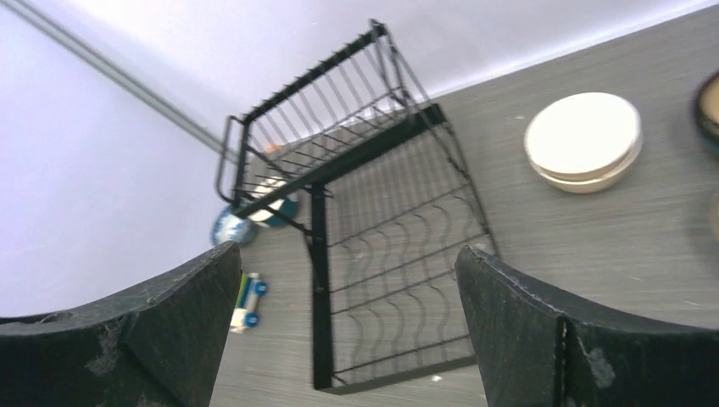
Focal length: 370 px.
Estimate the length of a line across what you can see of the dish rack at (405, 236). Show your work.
Real span ≈ 46.3 cm
Edges: (295, 81), (440, 371)
Apparent span = √((440 − 295)² + (371 − 81)²) = 324 px
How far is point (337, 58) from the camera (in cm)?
53.0
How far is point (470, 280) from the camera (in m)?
0.132
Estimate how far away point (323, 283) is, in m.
0.610
